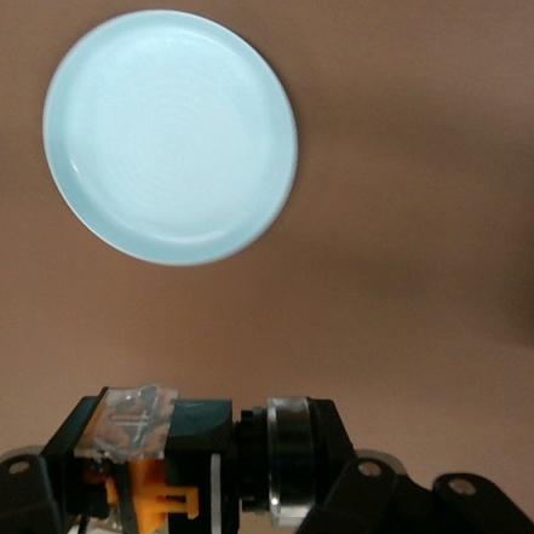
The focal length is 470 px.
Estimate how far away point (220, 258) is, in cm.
39.9
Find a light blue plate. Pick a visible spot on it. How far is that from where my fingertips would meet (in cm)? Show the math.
Where the fingertips would meet: pixel (206, 433), depth ≈ 16.4 cm
Light blue plate: pixel (172, 132), depth ≈ 35.2 cm
Ahead = object depth - fingertip depth = 35.2 - 16.4 = 18.8 cm
Right of the fingertips ≈ -3.8 cm
Down from the fingertips ≈ -15.5 cm
Straight-line distance = √(ahead² + right² + down²) = √(18.8² + (-3.8)² + (-15.5)²) = 24.7 cm
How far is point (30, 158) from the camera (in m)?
0.37
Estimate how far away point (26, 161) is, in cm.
37.4
